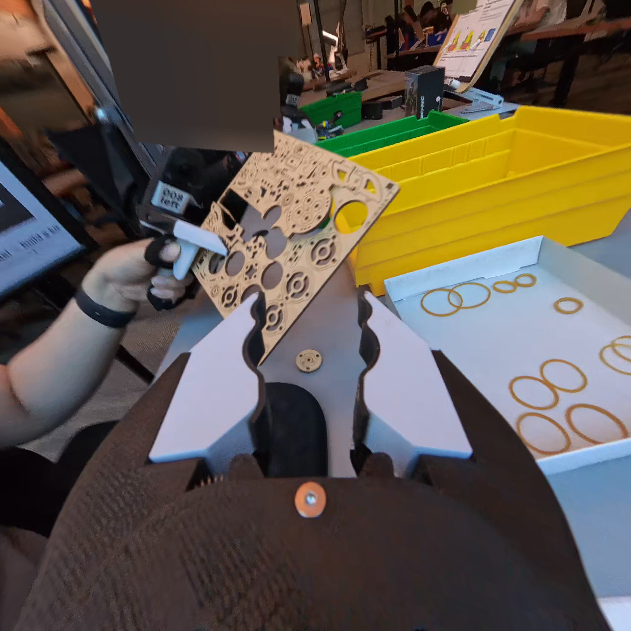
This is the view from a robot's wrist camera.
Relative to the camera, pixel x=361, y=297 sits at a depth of 12.6 centimetres.
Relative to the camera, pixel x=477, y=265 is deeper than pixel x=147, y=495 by 22.5 centimetres.
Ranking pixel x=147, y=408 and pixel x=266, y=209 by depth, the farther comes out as pixel x=266, y=209.
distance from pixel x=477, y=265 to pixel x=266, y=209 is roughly 22.4 centimetres
